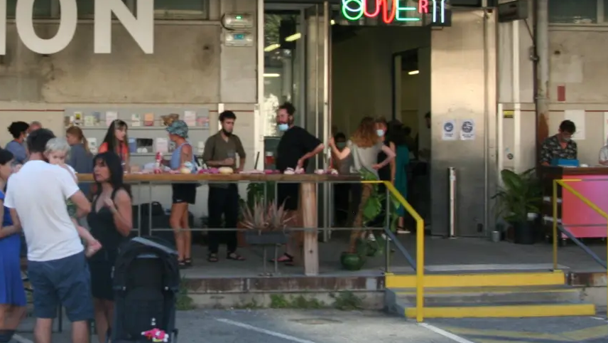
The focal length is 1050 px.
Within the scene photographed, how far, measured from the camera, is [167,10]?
14.5 metres

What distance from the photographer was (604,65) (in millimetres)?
16095

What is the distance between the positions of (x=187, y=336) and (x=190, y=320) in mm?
822

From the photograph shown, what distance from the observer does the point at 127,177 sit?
11412 millimetres

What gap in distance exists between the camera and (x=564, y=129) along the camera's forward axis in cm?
1510

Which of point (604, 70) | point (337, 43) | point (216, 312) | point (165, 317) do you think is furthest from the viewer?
point (337, 43)

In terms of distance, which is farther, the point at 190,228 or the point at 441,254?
the point at 441,254

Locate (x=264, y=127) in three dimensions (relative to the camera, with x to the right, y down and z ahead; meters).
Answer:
(-0.56, -0.62, 15.03)

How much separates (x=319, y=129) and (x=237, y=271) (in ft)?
12.7

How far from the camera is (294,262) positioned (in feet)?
41.1

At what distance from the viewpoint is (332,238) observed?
15.8 meters

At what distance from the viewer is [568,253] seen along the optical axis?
14.2 metres

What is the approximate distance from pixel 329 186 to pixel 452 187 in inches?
85.3

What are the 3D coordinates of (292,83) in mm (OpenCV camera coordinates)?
(-164, -1288, 15576)

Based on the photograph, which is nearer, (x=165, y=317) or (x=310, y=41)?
(x=165, y=317)

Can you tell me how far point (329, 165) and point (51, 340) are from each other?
6343 mm

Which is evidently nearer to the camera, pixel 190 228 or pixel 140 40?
pixel 190 228

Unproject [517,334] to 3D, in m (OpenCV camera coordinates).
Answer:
(2.00, 1.53, 10.53)

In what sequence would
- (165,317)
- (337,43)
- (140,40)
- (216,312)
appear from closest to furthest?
(165,317), (216,312), (140,40), (337,43)

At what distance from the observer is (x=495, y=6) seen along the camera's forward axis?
1572cm

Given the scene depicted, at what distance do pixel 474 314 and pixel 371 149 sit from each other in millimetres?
4073

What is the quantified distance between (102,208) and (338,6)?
774cm

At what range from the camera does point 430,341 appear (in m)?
9.97
